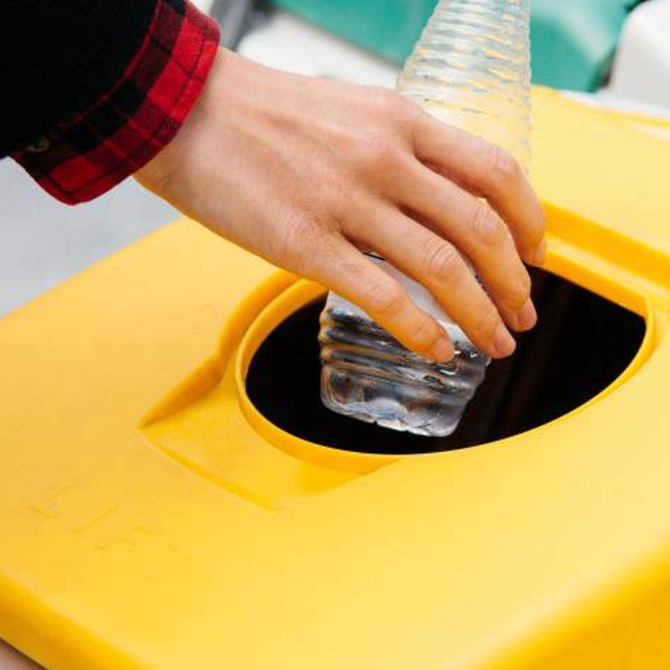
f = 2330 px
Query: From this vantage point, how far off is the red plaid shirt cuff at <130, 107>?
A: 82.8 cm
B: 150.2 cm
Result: A
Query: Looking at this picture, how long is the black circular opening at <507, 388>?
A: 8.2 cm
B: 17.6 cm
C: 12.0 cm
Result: B
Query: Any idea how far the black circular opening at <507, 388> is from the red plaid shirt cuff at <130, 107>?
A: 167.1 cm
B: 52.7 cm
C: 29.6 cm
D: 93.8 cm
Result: C
